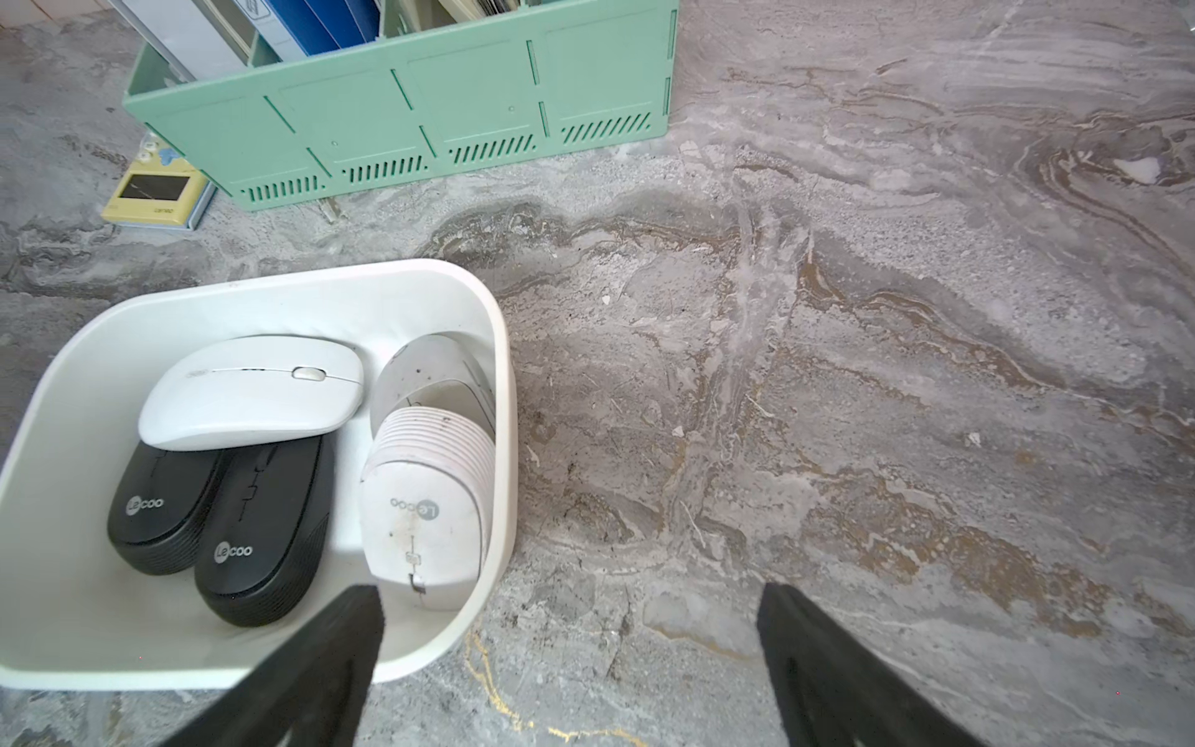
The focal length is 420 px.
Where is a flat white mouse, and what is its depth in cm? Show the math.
Position in the image: (253, 392)
Edge pixels: (244, 337), (256, 444)
Apparent size = √((256 - 244)² + (444 - 337)²) = 108 px
True size ≈ 6.1 cm
Distance = focal length × true size / apparent size = 420 × 6.1 / 108 = 23.7 cm
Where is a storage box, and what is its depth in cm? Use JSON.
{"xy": [504, 362], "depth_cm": 18.3}
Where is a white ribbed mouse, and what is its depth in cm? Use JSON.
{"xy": [425, 518], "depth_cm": 17.3}
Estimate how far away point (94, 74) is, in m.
0.432
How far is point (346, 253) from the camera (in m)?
0.302
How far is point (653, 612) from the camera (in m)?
0.202
